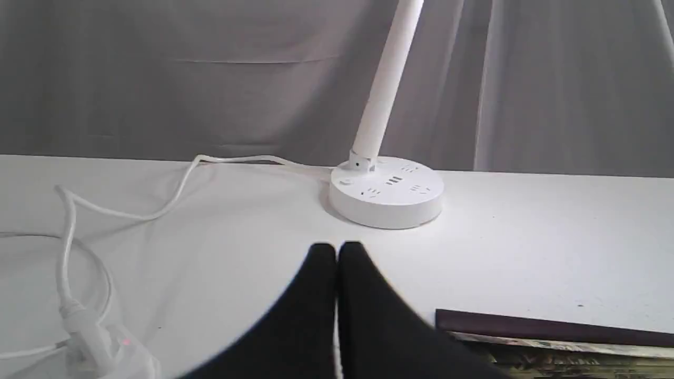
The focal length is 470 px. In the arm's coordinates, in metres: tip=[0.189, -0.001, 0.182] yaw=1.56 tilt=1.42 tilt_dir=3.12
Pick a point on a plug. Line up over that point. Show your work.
Plug: at (87, 331)
Going straight down, the gripper lands: below the image
Error right in the image ≈ -0.155 m
Error up in the image ≈ 0.134 m
Image right, in the arm's axes = (cos(yaw), sin(yaw)) = (cos(1.56), sin(1.56)) = (0.011, 1.000)
Image up, in the arm's axes = (-sin(yaw), cos(yaw)) = (-1.000, 0.011)
Move = error right * image right + error up * image up = -0.155 * (0.011, 1.000) + 0.134 * (-1.000, 0.011) = (-0.136, -0.154) m
New position = tip + move = (0.189, -0.001) + (-0.136, -0.154) = (0.053, -0.155) m
Distance to move = sqrt((-0.136)^2 + (-0.154)^2) = 0.205 m
Lined up before the move (within 0.02 m)? 0.205 >= 0.02, so no
